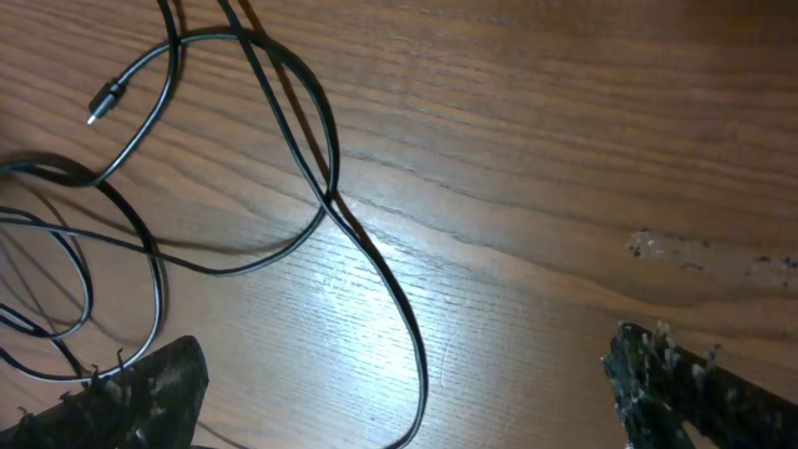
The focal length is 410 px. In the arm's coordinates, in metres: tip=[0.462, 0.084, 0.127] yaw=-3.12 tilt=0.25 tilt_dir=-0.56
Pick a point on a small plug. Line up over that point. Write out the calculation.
Small plug: pixel (106, 99)
Spot straight below the gripper: (448, 217)
Error right in the image ≈ -0.207 m
Error up in the image ≈ 0.062 m
Image right, in the arm's axes = (cos(yaw), sin(yaw)) = (cos(-3.12), sin(-3.12)) = (-1.000, -0.022)
Image up, in the arm's axes = (-sin(yaw), cos(yaw)) = (0.022, -1.000)
Move = error right * image right + error up * image up = -0.207 * (-1.000, -0.022) + 0.062 * (0.022, -1.000) = (0.208, -0.057) m
Goal = tip + move = (0.462, 0.084) + (0.208, -0.057) = (0.670, 0.027) m
Length of the move = sqrt(0.208^2 + (-0.057)^2) = 0.216 m
Lined up to begin with (within 0.02 m)? 0.216 >= 0.02, so no
